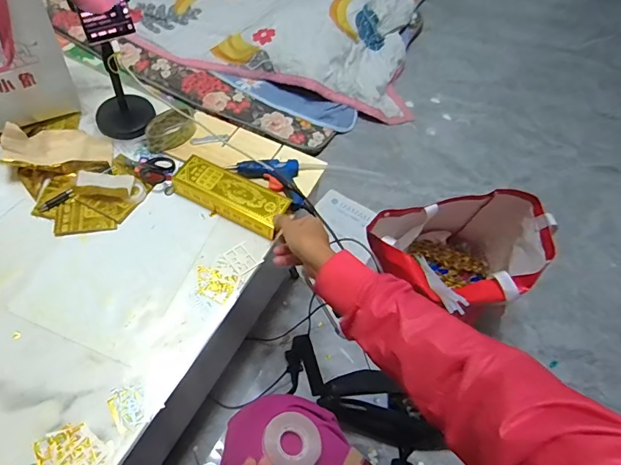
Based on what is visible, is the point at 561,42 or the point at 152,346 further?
the point at 561,42

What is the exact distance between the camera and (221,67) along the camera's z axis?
138.6 centimetres

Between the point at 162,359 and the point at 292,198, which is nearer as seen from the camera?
the point at 162,359

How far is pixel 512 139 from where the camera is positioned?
52.66 inches

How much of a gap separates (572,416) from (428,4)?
5.958 ft

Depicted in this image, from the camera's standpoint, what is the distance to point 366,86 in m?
1.38

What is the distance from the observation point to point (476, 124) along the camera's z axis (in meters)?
1.37

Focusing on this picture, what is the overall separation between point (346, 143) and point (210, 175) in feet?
2.30

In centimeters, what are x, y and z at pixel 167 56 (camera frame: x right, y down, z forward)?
(-47.2, -57.5, 139.5)

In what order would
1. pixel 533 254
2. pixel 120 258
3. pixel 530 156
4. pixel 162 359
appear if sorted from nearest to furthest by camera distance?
pixel 162 359 < pixel 120 258 < pixel 533 254 < pixel 530 156

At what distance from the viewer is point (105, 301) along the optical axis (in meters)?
0.59

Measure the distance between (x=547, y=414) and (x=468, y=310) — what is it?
448 millimetres

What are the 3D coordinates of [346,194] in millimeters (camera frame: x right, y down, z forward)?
(92, -103, 1221)

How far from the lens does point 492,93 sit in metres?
1.47

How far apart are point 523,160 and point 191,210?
3.277 feet

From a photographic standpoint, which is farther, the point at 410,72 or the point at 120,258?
the point at 410,72

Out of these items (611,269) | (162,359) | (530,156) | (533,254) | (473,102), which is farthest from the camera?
(473,102)

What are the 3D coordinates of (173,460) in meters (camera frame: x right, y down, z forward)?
(-0.272, 0.452, 0.802)

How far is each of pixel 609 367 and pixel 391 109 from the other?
874mm

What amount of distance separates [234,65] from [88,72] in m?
0.59

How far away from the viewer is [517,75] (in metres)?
1.53

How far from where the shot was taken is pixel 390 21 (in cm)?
150.5

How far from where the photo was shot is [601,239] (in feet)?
3.80
